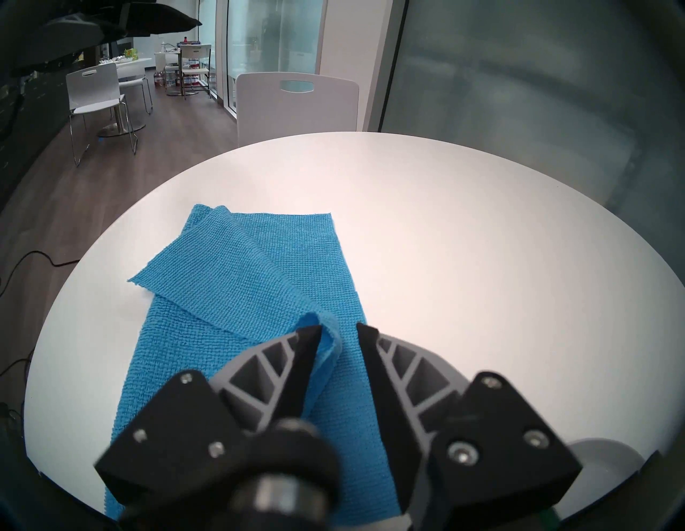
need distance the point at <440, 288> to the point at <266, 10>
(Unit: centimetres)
282.3
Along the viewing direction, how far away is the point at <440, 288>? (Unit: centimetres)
20.9
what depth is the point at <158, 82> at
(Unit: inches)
165.6
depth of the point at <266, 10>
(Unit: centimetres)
187.5
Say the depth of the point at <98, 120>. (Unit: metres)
2.756
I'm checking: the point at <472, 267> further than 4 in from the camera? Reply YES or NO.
YES.
